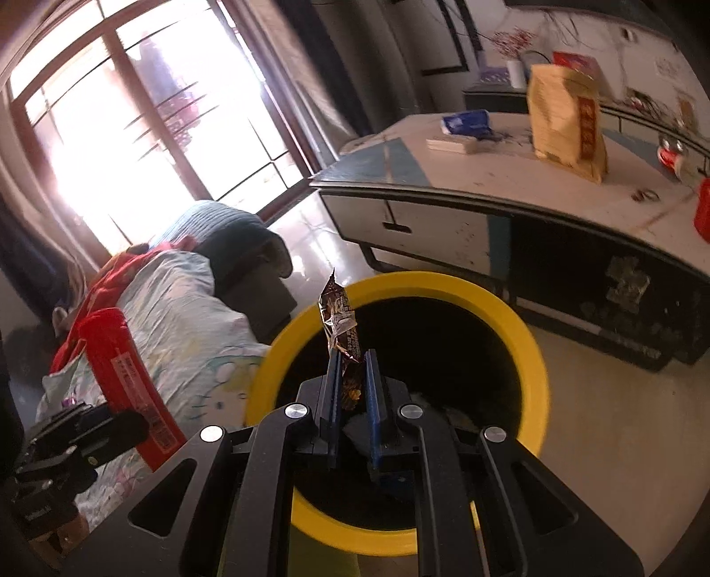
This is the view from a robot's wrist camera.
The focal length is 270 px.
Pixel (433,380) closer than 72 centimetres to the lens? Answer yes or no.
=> Yes
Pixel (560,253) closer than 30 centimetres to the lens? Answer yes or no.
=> No
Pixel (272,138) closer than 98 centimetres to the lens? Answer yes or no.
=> No
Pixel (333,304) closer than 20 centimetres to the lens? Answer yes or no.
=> Yes
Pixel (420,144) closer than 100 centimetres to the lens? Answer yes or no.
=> Yes
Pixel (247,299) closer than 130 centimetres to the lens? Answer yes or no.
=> Yes
